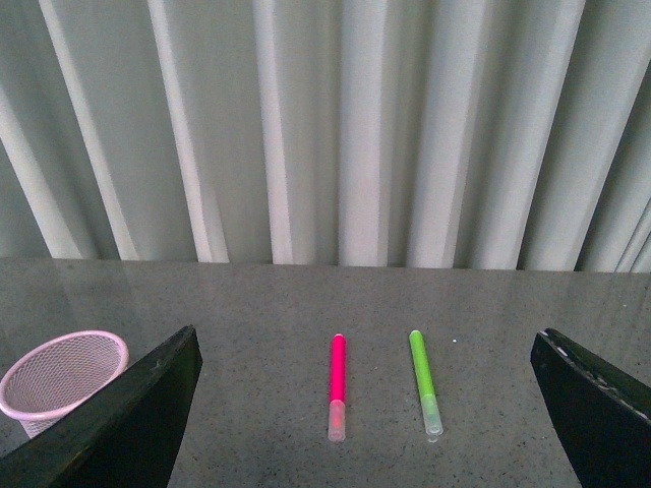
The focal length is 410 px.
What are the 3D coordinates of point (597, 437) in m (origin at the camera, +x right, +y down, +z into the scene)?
(0.053, 0.037, 0.078)

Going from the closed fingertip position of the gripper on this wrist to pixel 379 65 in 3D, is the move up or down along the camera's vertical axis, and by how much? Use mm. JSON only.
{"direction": "up", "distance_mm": 246}

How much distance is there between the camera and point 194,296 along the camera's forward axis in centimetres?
57.8

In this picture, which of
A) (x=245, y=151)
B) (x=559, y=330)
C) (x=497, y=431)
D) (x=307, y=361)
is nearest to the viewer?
(x=497, y=431)

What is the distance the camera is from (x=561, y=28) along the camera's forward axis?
456 millimetres

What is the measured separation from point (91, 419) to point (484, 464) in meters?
0.37

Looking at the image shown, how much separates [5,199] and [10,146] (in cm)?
13.8

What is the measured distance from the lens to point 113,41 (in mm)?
512

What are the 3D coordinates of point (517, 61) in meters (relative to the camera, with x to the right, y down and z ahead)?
(0.244, -0.239, 0.513)

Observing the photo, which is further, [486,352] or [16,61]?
[16,61]

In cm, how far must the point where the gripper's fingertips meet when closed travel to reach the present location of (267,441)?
32.3

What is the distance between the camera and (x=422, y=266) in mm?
660

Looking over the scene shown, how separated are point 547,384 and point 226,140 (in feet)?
1.83

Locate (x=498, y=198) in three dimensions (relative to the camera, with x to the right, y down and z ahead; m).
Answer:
(0.254, -0.074, 0.594)

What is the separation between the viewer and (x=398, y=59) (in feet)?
1.65

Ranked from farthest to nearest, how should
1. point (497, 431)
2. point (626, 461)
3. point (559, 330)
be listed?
point (559, 330) → point (497, 431) → point (626, 461)

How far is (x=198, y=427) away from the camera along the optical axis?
1.278ft

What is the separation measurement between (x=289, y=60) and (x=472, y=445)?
0.47m

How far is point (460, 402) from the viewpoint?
41.0cm

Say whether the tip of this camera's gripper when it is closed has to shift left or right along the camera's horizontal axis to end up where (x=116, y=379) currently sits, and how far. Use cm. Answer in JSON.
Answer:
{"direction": "left", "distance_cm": 4.8}

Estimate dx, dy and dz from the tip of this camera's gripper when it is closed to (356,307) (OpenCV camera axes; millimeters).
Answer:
(33, 58, 452)

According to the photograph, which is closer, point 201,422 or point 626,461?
point 626,461

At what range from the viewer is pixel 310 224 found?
2.100 feet

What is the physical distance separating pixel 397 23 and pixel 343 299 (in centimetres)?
35.5

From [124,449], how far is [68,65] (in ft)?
1.87

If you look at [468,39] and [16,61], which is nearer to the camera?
[468,39]

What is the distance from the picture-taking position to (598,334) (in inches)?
19.82
